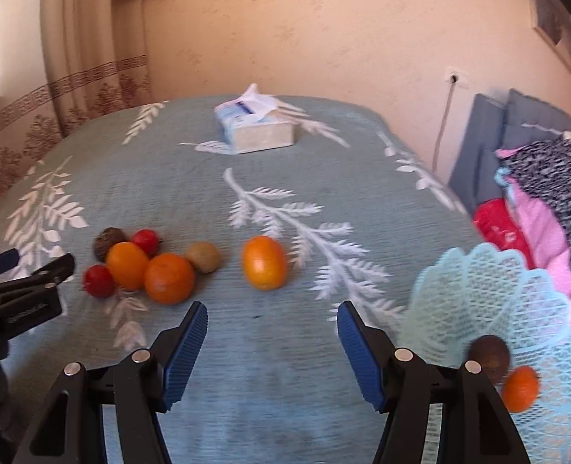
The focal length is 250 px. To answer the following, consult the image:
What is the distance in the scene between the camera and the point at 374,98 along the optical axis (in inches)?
41.67

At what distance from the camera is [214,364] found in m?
0.15

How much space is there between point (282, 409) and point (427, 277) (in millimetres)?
127

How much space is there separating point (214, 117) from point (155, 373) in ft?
1.55

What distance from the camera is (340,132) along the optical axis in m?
0.43

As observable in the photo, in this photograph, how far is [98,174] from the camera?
1.017 feet

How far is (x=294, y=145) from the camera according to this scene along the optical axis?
14.69 inches

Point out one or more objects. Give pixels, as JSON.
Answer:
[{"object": "orange", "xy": [521, 388]}, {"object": "light blue basket", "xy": [490, 290]}, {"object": "dark fruit", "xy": [490, 357]}]

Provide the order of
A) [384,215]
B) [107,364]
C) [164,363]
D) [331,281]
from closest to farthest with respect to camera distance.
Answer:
[164,363], [107,364], [331,281], [384,215]

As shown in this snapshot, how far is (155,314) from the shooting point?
0.17 metres

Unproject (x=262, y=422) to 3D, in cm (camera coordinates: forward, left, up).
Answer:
(12.2, 1.2, -11.6)

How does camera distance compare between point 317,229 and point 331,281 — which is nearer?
point 331,281

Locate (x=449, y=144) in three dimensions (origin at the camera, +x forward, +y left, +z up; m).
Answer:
(1.206, -0.981, 0.528)

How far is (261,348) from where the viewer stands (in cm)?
16.0

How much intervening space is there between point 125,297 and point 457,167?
5.541ft

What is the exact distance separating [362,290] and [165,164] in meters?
0.30

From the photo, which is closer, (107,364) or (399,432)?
(399,432)

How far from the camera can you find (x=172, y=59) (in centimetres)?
85.6
